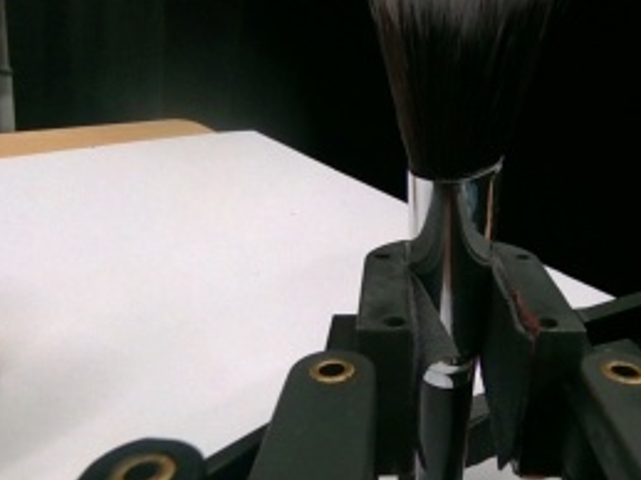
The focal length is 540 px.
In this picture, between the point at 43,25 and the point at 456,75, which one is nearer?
the point at 456,75

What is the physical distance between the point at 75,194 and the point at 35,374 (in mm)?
190

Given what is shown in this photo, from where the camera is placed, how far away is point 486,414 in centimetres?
15.3

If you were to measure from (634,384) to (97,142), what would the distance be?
1.870ft

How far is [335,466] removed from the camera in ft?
0.178

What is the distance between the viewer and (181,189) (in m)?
0.459

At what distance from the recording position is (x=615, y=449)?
5.5 cm

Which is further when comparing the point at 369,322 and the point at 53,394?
the point at 53,394

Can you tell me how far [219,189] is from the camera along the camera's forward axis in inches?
18.70

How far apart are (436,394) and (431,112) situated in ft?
0.150

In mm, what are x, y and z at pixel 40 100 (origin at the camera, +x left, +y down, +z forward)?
(954, -481, 2023)

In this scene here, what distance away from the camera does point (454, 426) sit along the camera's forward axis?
0.091m

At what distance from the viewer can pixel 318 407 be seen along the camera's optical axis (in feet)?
0.209

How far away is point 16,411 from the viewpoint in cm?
23.6

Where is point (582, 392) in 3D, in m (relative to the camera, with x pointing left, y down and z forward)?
(-0.034, 0.020, 0.065)

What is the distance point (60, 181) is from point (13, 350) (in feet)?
0.625

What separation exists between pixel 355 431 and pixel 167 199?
0.401 metres

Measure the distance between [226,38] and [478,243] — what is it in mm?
1426

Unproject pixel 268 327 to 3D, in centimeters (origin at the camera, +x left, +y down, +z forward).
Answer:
(2.9, 5.1, 31.6)

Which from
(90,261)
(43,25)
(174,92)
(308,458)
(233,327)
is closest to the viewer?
(308,458)

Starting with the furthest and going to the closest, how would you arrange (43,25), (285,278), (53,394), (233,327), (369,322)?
1. (43,25)
2. (285,278)
3. (233,327)
4. (53,394)
5. (369,322)

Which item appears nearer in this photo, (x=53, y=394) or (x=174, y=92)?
(x=53, y=394)

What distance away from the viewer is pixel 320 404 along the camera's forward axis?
0.211 ft
